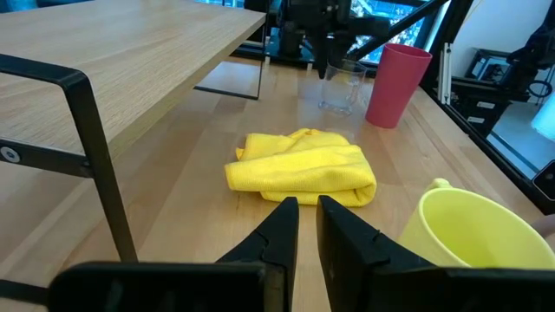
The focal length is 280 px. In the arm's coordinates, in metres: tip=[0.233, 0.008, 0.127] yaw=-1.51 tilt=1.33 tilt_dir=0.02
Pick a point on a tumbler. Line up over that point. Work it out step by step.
Tumbler: pixel (396, 84)
Spot straight below the gripper: below the image
Gap right in the image ≈ 0.192 m
Gap up in the image ≈ 0.369 m
Image right, in the arm's axes = (cos(yaw), sin(yaw)) = (cos(-1.51), sin(-1.51)) = (0.061, -0.998)
Image up, in the arm's axes = (-sin(yaw), cos(yaw)) = (0.998, 0.061)
Move = gap right × image right + gap up × image up = 0.192 × (0.061, -0.998) + 0.369 × (0.998, 0.061) = (0.380, -0.169) m
Target = tip + move = (0.233, 0.008) + (0.380, -0.169) = (0.613, -0.161) m
Length of the move = √(0.380² + (-0.169)²) = 0.416 m
Lined up before moving (within 0.02 m)? 0.416 ≥ 0.02, so no
